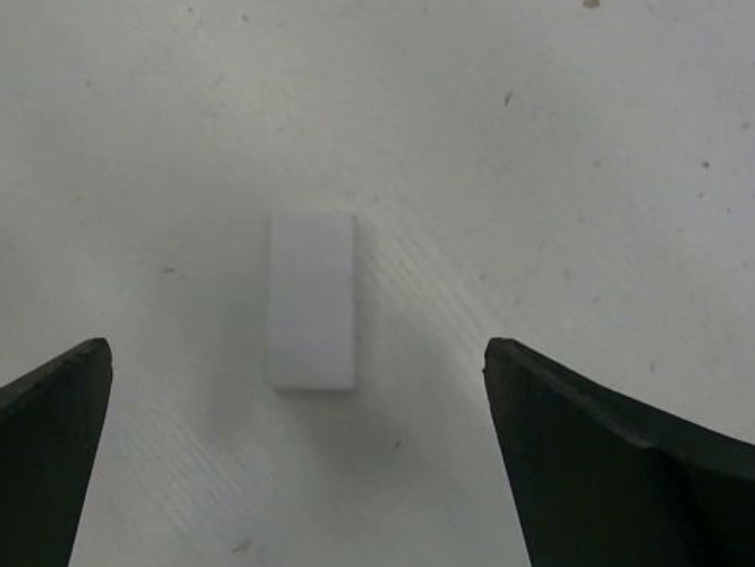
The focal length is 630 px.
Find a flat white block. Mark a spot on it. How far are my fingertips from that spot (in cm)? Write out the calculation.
Where the fingertips would meet: pixel (301, 336), depth ≈ 14.9 cm
Flat white block: pixel (312, 300), depth ≈ 21.2 cm
Ahead = object depth - fingertip depth = 21.2 - 14.9 = 6.3 cm
Right of the fingertips ≈ 0.3 cm
Down from the fingertips ≈ -0.5 cm
Straight-line distance = √(ahead² + right² + down²) = √(6.3² + 0.3² + (-0.5)²) = 6.3 cm
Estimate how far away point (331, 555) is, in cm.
21.5
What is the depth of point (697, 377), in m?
0.212
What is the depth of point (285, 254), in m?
0.216
